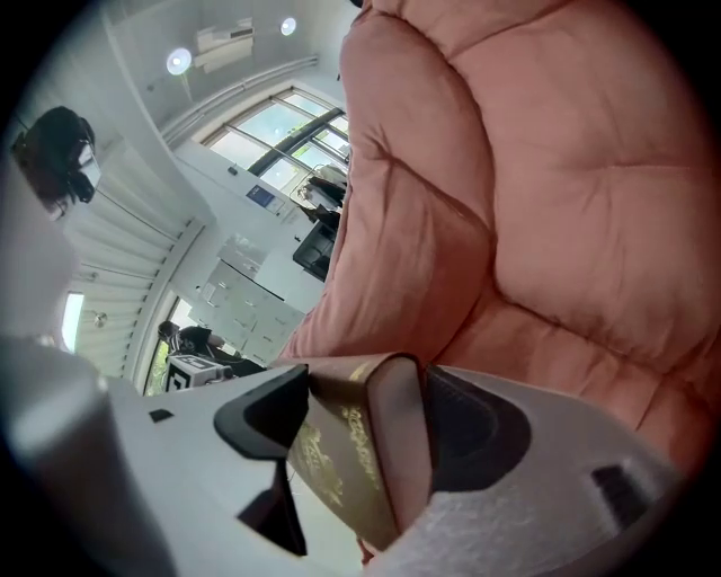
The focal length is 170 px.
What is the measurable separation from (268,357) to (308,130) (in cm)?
468.1

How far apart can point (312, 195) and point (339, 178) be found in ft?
1.882

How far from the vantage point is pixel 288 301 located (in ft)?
7.032

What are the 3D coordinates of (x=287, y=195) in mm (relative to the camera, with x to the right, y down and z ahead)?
(-1289, -1605, 2751)

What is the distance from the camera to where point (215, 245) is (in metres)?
2.142

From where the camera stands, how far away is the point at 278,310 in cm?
210.2

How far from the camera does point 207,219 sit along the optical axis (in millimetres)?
1986

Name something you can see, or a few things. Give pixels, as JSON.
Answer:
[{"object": "pink seat", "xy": [541, 204]}]

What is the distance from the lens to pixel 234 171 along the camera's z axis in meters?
2.281

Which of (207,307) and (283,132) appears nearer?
(207,307)

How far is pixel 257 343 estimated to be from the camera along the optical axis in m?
1.928

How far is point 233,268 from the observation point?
1983 millimetres

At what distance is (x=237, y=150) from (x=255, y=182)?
1021 millimetres

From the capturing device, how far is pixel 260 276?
2064 millimetres

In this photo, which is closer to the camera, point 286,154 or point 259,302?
point 259,302

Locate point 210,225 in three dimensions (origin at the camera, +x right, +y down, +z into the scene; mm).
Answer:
(-2347, -919, 2100)

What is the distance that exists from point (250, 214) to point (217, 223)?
55.0 cm
